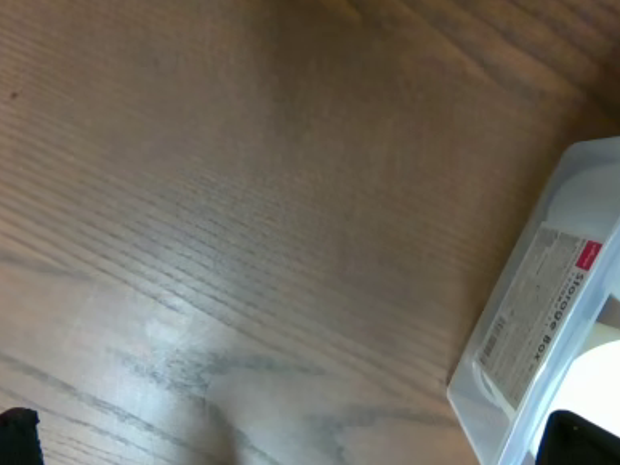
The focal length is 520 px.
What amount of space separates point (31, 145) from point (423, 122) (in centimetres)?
20.7

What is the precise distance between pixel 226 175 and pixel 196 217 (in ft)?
0.092

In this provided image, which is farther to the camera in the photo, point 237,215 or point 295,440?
point 295,440

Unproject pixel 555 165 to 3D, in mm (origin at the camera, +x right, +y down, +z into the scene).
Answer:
(132, -36, 290)

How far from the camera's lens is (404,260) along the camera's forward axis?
29.3cm

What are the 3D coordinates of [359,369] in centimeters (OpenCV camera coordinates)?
(2.8, 8.0, 30.2)

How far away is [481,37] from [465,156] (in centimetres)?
6.0

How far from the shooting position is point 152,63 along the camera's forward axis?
265 millimetres

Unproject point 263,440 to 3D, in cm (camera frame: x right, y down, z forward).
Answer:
(-2.8, 12.4, 30.5)

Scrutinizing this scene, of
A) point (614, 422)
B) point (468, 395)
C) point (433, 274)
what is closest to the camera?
point (614, 422)

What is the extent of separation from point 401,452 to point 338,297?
0.107 metres

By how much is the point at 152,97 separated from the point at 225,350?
0.471 feet

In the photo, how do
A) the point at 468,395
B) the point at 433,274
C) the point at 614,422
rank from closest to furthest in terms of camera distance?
the point at 614,422 < the point at 468,395 < the point at 433,274

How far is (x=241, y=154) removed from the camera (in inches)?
10.88

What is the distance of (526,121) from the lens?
28.4 cm

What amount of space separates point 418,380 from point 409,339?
27 mm

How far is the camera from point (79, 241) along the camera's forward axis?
277mm

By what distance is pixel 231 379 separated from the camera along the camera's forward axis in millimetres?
297

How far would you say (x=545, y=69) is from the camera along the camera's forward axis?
0.280m

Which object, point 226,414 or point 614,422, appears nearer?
point 614,422

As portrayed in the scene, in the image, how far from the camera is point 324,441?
30.8 centimetres

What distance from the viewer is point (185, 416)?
0.981 feet
